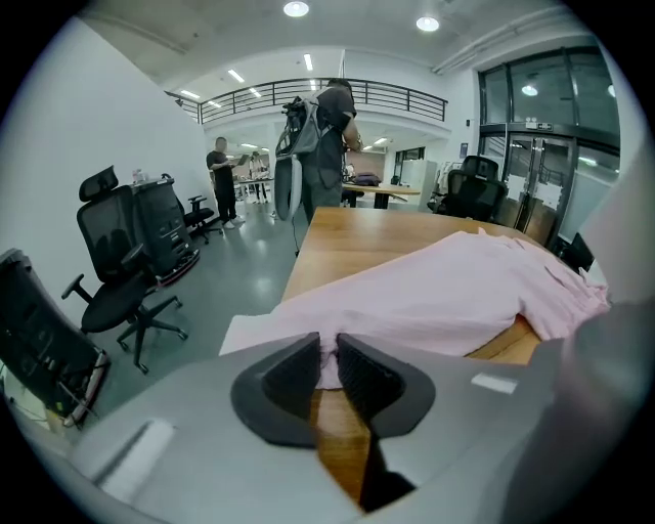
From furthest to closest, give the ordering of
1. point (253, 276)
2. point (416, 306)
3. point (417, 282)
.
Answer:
point (253, 276), point (417, 282), point (416, 306)

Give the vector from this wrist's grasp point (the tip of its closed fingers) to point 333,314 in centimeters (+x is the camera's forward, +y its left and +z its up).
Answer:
(1.9, 0.1, 0.5)

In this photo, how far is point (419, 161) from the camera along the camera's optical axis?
4.48 meters

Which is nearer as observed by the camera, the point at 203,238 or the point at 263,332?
the point at 263,332

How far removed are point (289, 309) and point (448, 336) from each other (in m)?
0.15

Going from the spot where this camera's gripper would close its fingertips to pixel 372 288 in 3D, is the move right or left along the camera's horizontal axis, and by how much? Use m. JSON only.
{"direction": "right", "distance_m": 0.044}

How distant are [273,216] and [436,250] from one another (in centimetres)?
333.7

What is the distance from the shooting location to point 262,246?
2000 millimetres

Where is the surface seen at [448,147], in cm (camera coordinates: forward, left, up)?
(339.9, -382.7, 346.6)

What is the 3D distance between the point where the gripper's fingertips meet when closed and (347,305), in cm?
3.9

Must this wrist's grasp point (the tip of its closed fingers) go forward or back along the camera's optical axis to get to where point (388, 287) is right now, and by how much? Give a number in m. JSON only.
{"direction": "forward", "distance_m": 0.058}

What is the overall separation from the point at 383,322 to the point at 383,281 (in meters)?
0.06

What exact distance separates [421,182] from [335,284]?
604.2 centimetres

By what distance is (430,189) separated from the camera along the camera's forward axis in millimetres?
4404

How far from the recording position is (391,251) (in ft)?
0.81

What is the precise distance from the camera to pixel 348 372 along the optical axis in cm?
8.8

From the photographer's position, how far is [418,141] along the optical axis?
14.365 feet

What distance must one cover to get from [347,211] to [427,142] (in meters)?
6.68

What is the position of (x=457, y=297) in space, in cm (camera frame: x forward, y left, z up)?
(14.7, -15.7, -4.5)

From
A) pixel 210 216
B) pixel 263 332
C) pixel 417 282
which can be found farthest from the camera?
pixel 210 216

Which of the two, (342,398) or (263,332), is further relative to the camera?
(263,332)

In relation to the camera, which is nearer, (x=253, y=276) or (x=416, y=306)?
(x=416, y=306)

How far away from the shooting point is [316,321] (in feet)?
0.41

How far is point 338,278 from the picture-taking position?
0.19 m

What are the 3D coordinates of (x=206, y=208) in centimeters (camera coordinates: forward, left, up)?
(211.5, 196.2, 84.4)

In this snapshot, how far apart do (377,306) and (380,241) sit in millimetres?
165

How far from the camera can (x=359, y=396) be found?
3.08 inches
